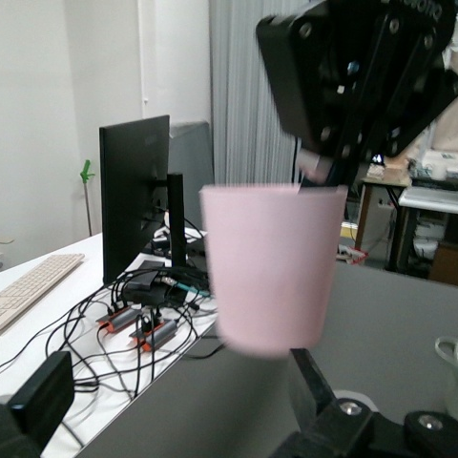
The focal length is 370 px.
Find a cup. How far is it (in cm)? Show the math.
Pixel: (271, 267)
Endpoints: (208, 271), (333, 268)
Size in the image = sqrt((333 - 208)^2 + (271 - 268)^2) = 125 px
Actual size ≈ 7.8 cm
Depth = focal length * actual size / size in the image = 370 * 7.8 / 125 = 23.1 cm
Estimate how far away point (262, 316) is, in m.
0.223
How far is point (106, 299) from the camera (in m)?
0.985
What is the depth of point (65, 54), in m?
2.396
